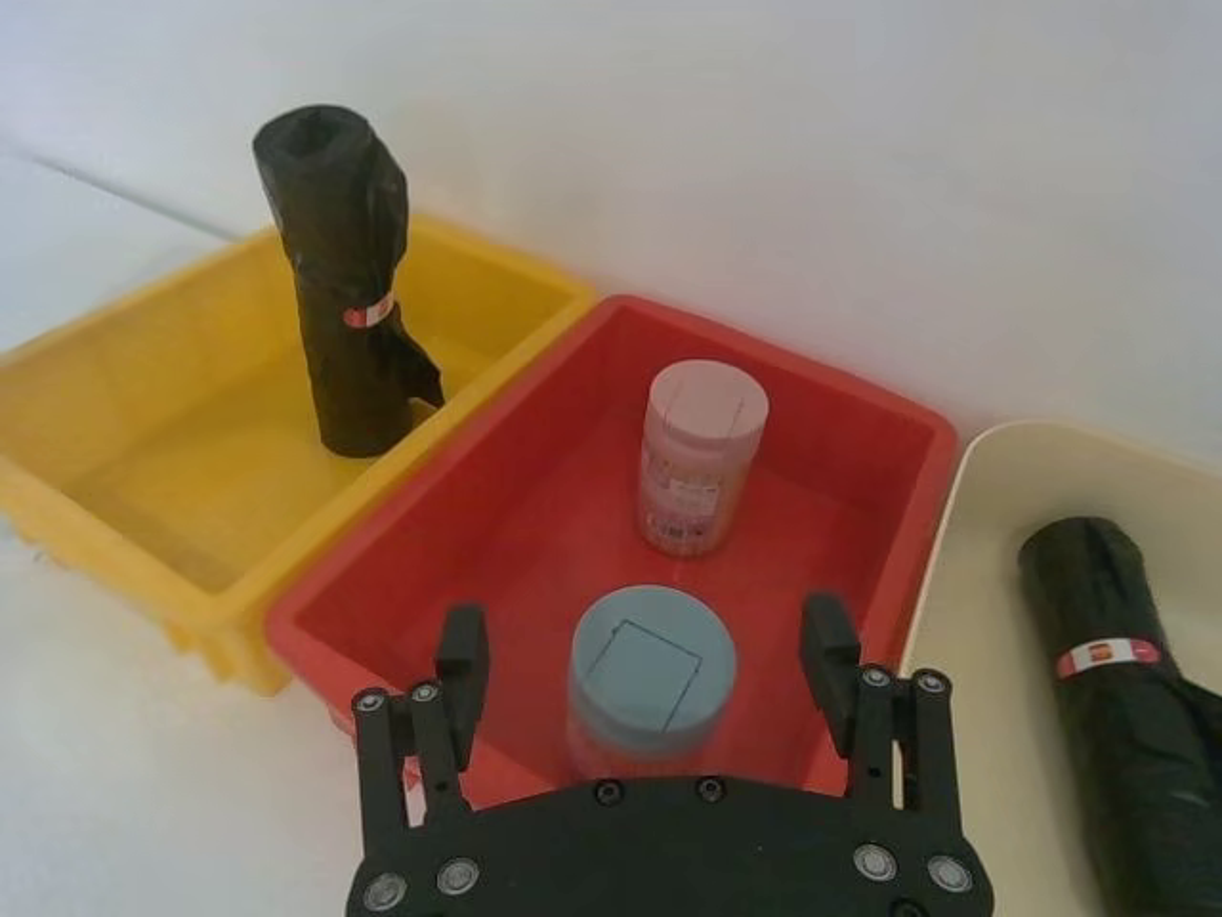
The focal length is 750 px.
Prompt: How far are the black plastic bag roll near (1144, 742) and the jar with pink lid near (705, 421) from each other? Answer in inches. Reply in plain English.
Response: Taking depth into account, the black plastic bag roll near (1144, 742) and the jar with pink lid near (705, 421) are 7.6 in apart.

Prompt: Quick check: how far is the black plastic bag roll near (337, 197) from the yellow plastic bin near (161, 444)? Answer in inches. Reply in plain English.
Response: In the real scene, the black plastic bag roll near (337, 197) and the yellow plastic bin near (161, 444) are separated by 7.2 in, point to point.

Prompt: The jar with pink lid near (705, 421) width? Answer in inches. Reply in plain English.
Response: Measured across, the jar with pink lid near (705, 421) comes to 1.8 in.

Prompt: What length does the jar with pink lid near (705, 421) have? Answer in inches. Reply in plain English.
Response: The longest visible dimension of the jar with pink lid near (705, 421) is 3.5 in.

